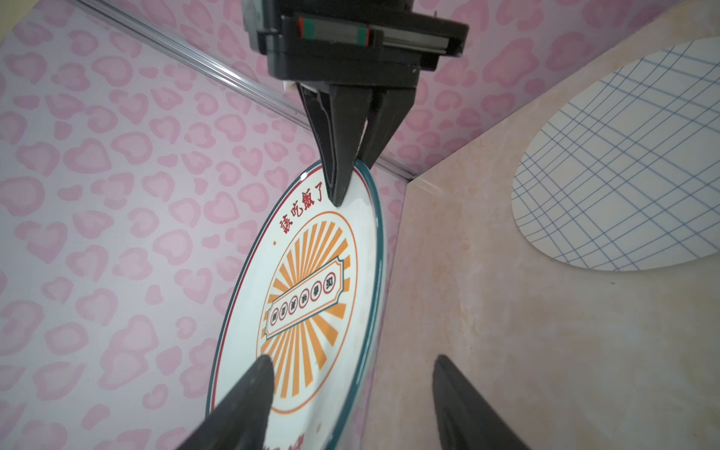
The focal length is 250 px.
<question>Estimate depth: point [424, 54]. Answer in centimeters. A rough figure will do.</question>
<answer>Approximately 13 cm.</answer>
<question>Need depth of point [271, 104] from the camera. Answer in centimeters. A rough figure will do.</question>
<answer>Roughly 67 cm.</answer>
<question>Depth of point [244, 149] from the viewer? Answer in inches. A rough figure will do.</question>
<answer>25 in or so.</answer>
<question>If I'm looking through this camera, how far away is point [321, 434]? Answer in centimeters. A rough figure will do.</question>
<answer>About 10 cm from the camera.</answer>
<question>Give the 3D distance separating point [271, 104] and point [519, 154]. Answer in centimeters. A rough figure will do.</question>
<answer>Approximately 59 cm.</answer>
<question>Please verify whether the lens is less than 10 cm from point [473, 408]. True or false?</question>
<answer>True</answer>
